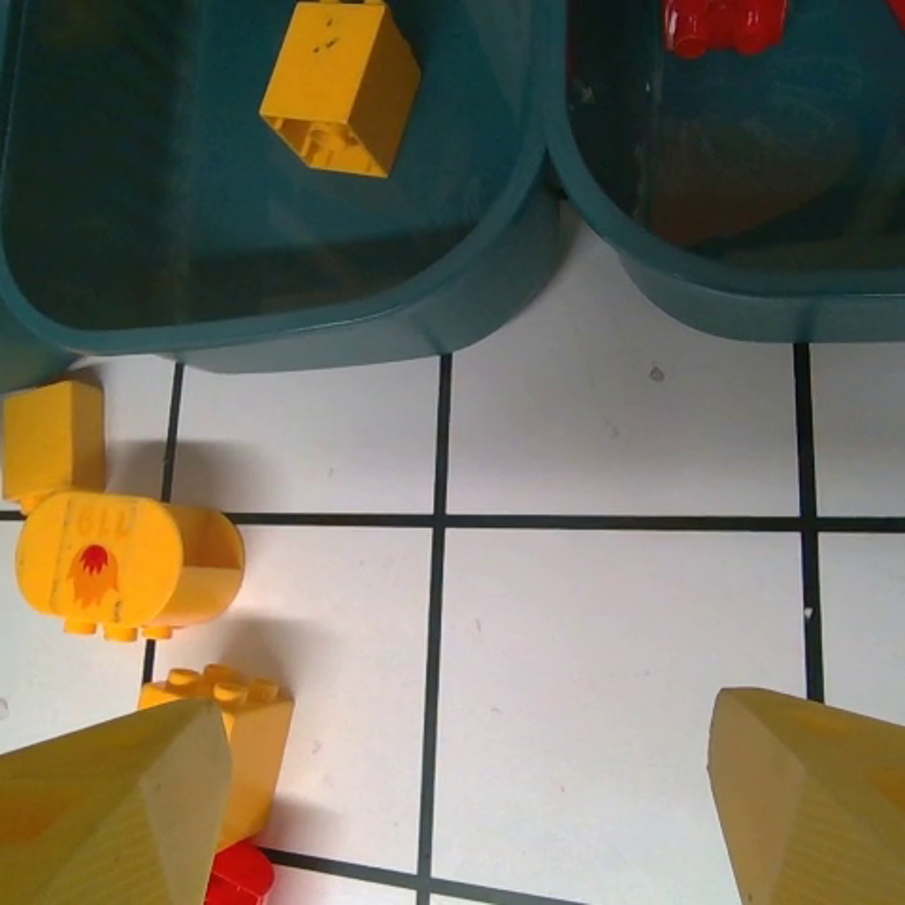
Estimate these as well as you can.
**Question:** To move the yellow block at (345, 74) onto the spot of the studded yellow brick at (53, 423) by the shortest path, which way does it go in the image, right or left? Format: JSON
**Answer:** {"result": "left"}

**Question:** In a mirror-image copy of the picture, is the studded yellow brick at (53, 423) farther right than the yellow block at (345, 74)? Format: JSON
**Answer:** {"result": "yes"}

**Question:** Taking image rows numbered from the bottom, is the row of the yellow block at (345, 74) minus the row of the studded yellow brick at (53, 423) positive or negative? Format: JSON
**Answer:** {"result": "positive"}

